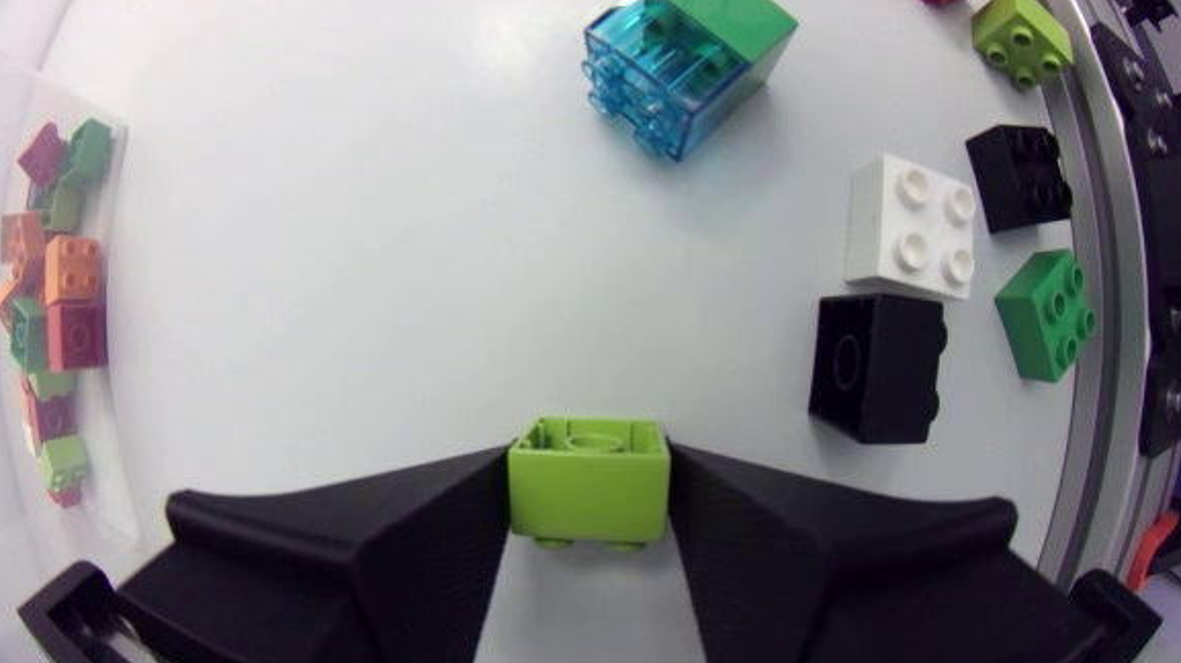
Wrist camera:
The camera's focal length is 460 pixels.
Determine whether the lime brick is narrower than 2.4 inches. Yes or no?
Yes.
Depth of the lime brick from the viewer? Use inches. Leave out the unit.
3.4
